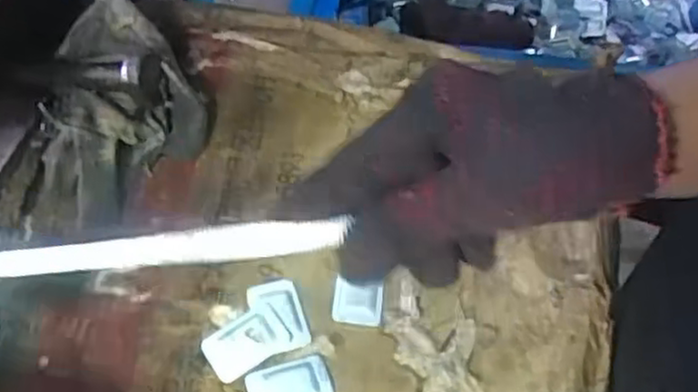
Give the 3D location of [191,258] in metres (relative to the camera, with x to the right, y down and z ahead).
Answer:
(-0.067, 0.026, 0.301)

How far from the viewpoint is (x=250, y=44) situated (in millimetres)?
467

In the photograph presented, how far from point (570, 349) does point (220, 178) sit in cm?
21.9

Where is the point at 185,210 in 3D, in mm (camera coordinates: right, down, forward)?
(-93, 8, 404)

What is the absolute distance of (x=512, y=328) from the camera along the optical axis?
38.1cm

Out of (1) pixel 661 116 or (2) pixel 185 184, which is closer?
(1) pixel 661 116

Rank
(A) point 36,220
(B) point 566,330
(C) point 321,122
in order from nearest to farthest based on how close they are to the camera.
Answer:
1. (B) point 566,330
2. (A) point 36,220
3. (C) point 321,122

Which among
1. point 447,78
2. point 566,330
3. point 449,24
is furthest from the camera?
point 449,24

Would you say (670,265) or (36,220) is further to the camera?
(36,220)

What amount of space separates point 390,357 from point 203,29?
0.852 feet

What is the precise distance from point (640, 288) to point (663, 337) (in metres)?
0.034

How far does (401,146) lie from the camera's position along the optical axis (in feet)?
0.934

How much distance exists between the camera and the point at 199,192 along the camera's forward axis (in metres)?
0.412

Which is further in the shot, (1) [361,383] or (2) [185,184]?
(2) [185,184]

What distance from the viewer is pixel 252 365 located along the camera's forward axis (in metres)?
0.354

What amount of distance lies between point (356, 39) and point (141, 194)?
0.180 meters

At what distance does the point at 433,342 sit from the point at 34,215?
233mm

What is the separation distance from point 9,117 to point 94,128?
0.053 meters

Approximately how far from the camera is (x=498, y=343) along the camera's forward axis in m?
0.375

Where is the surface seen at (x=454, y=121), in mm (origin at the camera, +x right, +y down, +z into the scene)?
(42, -30, 281)

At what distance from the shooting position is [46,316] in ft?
1.208

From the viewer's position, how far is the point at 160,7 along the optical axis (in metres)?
0.483

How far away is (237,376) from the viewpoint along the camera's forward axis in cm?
35.1
